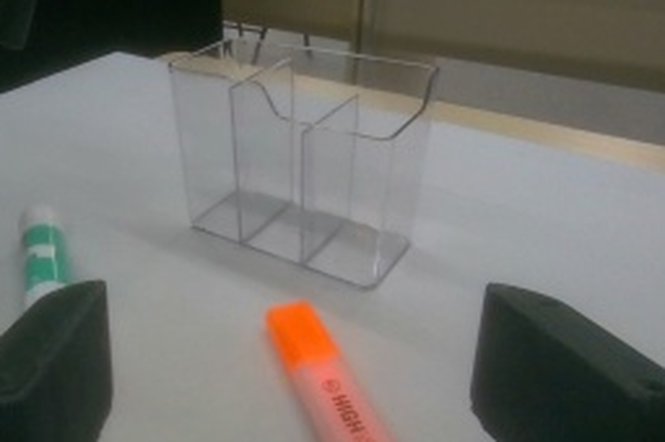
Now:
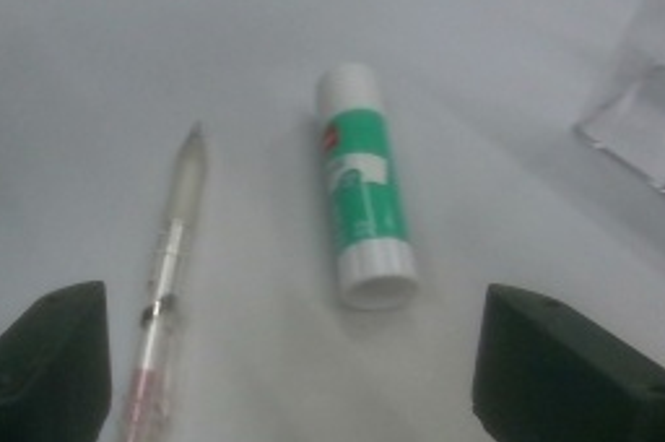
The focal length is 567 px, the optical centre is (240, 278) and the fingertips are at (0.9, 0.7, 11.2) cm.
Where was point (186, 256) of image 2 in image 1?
out of view
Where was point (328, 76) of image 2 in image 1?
[26, 212]
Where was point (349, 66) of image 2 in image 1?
[38, 205]
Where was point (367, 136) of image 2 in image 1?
[44, 235]
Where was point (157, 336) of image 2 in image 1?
out of view
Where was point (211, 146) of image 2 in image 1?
out of view
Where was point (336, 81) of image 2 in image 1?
[30, 213]
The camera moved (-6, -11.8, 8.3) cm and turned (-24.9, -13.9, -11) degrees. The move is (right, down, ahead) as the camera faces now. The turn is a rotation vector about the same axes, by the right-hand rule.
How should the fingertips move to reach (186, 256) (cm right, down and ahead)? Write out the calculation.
In image 1: out of view, so can't triangulate
Estimated depth ≈ 21.5 cm
Right of the camera = (x − centre x) × depth ÷ focal length = (186 − 240) × 21.5 ÷ 567 = -2.0 cm
Down from the camera = (y − centre y) × depth ÷ focal length = (256 − 278) × 21.5 ÷ 567 = -0.8 cm
From the fingertips = (right, down, depth) − fingertips = (-2.0, -0.8, 21.5) − (0.9, 0.7, 11.2) = (-2.9, -1.5, 10.3) cm
Between the fingers? no
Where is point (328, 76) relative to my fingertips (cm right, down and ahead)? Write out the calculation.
In image 1: (26, 212)
Lens distortion: small
With the camera's turn undone = (26, 212) rotated by (24.9, 13.9, 11) degrees = (194, -90)
Shift in y = -90 − 76 = -166 px
Pixels from centre = -90 − 278 = -368 px
Depth = (focal length × move down − pixels from centre × move ahead) ÷ shift = (567 × (-11.8) − (-368) × 8.3) ÷ (-166) = (-6690.6 − (-3054.4)) ÷ (-166) = -3636.2 ÷ (-166) = 21.9 cm
Right of the camera = (x − centre x) × depth ÷ focal length = (328 − 240) × 21.9 ÷ 567 = 3.4 cm
Down from the camera = (y − centre y) × depth ÷ focal length = (76 − 278) × 21.9 ÷ 567 = -7.8 cm
From the fingertips = (right, down, depth) − fingertips = (3.4, -7.8, 21.9) − (0.9, 0.7, 11.2) = (2.5, -8.5, 10.7) cm
Between the fingers? no
